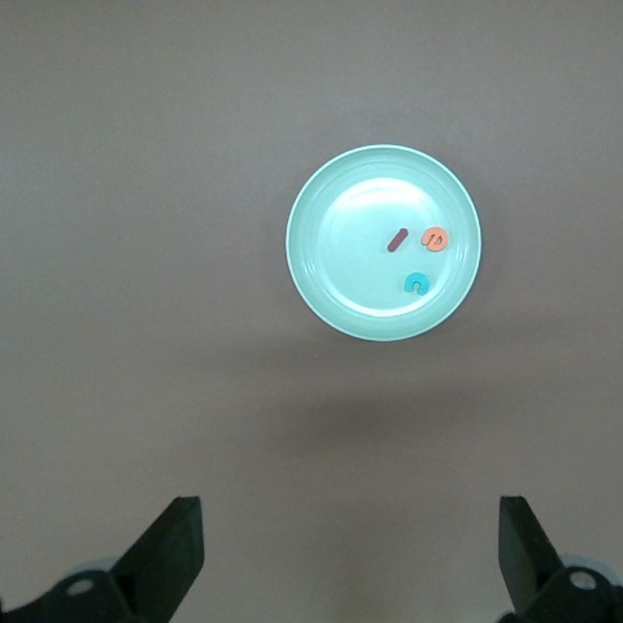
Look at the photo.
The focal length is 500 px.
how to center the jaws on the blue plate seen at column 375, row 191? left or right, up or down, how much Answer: 0.1 cm right, 16.0 cm up
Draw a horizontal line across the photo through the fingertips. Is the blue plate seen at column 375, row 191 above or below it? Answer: above
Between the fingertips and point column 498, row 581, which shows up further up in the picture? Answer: the fingertips
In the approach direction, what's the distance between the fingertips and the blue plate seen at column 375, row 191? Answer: 37.2 cm
